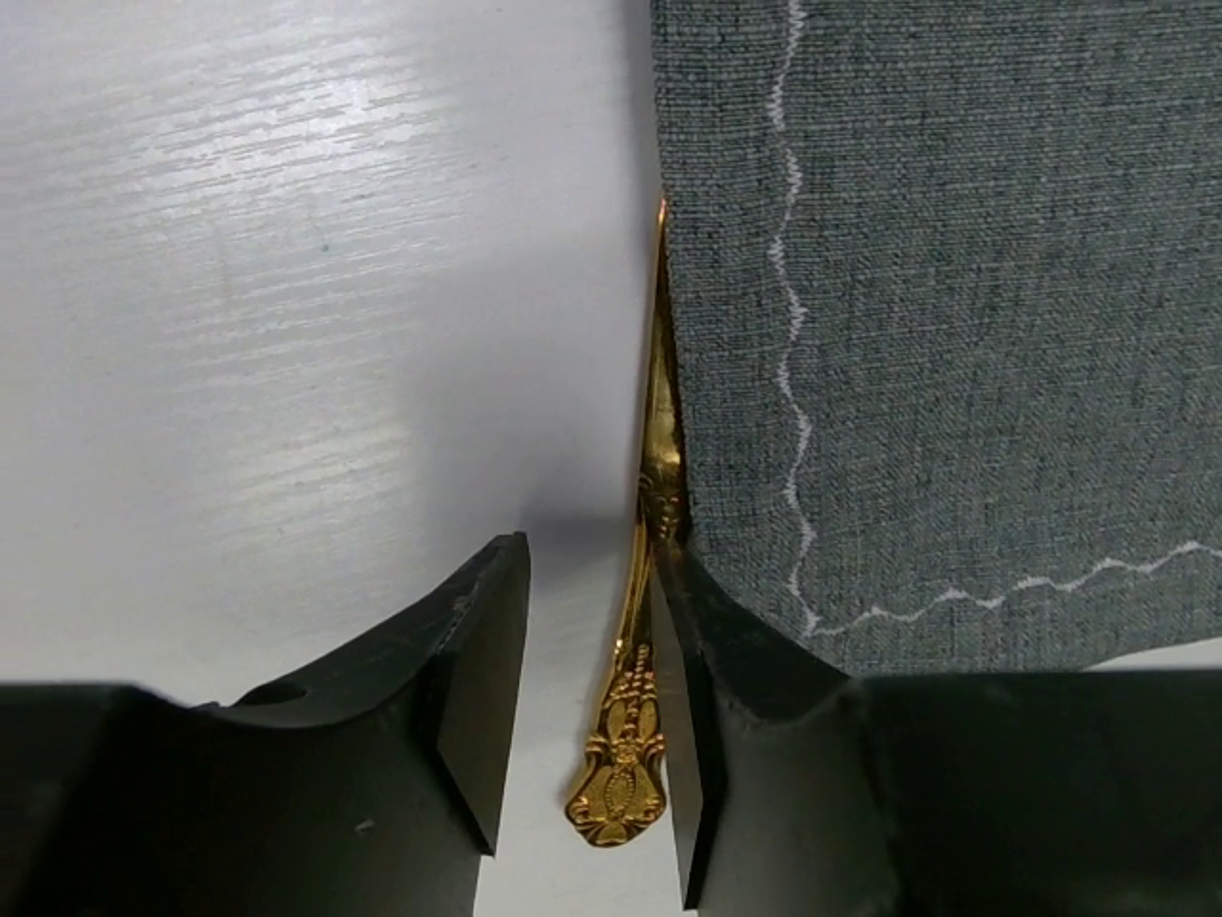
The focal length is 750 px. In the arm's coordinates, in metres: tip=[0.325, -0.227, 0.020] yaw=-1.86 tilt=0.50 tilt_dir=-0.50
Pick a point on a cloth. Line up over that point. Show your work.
Cloth: pixel (948, 209)
Where the gripper would land: (586, 535)
Offset right in the image ≈ 0.068 m
Offset up in the image ≈ 0.063 m
Image right, in the arm's axes = (cos(yaw), sin(yaw)) = (cos(-1.86), sin(-1.86)) = (-0.285, -0.958)
Image up, in the arm's axes = (-sin(yaw), cos(yaw)) = (0.958, -0.285)
Move = offset right × image right + offset up × image up = 0.068 × (-0.285, -0.958) + 0.063 × (0.958, -0.285) = (0.041, -0.083) m
New position = tip + move = (0.325, -0.227) + (0.041, -0.083) = (0.366, -0.310) m
Distance to move = √(0.041² + (-0.083)²) = 0.093 m
Lined up to begin with (within 0.02 m)? 0.093 ≥ 0.02, so no
